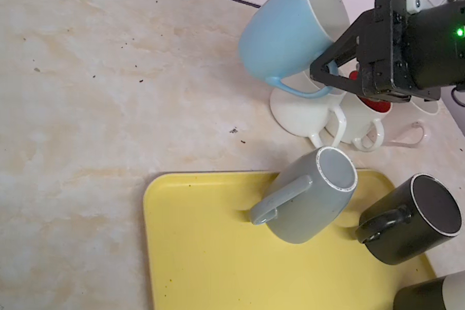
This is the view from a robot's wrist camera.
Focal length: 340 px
If every pixel's y is replaced by the image height minus y, which side of the black mug located at x=414, y=219 does the light blue mug located at x=301, y=20 land on, left or right?
Options: right | left
left
To slide the black mug located at x=414, y=219 away from the grey mug located at x=311, y=189, which way should I push it, right or left, from the camera's view?
Options: left | right
right
Would pulling the grey mug located at x=311, y=189 to the left bring it closer to the centre of the photo?
Options: no | yes
yes
